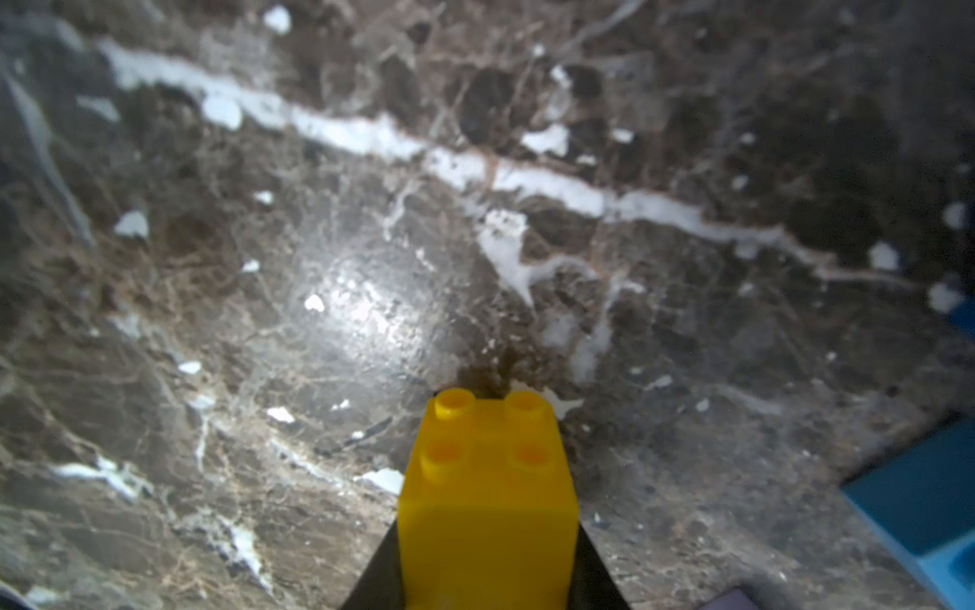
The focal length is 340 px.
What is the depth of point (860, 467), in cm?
8.8
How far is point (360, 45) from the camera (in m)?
0.07
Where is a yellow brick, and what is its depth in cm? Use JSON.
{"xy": [487, 500], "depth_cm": 6.0}
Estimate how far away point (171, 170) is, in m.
0.08
